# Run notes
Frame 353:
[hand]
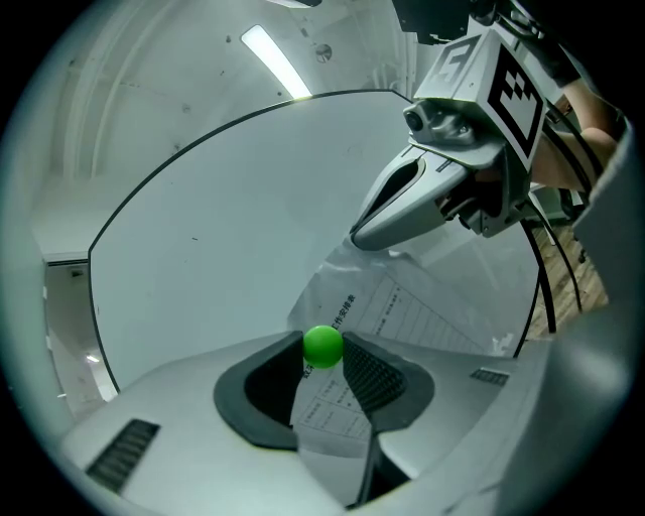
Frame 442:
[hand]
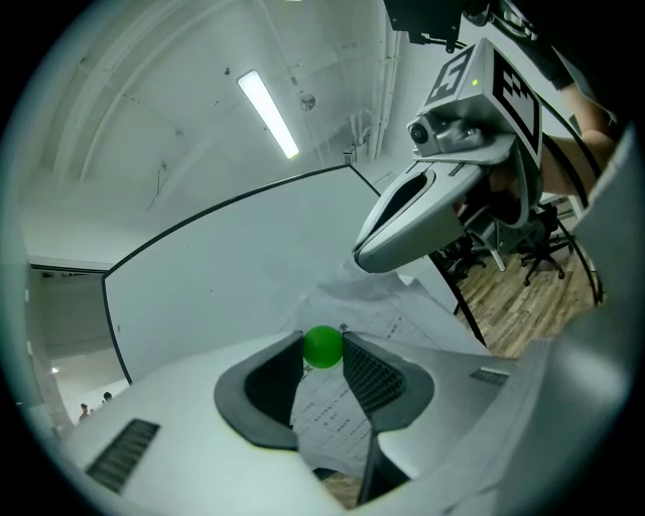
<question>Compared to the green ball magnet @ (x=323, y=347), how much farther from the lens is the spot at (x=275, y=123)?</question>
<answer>Something like 47.7 inches.</answer>
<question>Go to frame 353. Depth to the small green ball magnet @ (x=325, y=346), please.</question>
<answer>Roughly 4.0 inches.</answer>
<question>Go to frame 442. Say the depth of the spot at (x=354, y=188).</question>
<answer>Approximately 25.5 inches.</answer>
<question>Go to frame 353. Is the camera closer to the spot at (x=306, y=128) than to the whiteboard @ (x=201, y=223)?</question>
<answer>No.</answer>
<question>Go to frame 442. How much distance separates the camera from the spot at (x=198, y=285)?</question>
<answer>The spot at (x=198, y=285) sits about 13.8 inches away.</answer>
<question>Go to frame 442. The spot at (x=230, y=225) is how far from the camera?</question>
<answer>17.4 inches from the camera.</answer>
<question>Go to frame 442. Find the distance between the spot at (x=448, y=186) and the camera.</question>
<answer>About 2.7 inches from the camera.</answer>
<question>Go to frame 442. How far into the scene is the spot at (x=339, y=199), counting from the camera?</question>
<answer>23.5 inches.</answer>
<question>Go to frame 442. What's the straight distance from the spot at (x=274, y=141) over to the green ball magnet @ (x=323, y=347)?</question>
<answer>Approximately 120.2 inches.</answer>
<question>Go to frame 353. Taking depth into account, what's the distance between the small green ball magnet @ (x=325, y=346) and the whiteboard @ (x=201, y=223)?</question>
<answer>Around 9.9 inches.</answer>
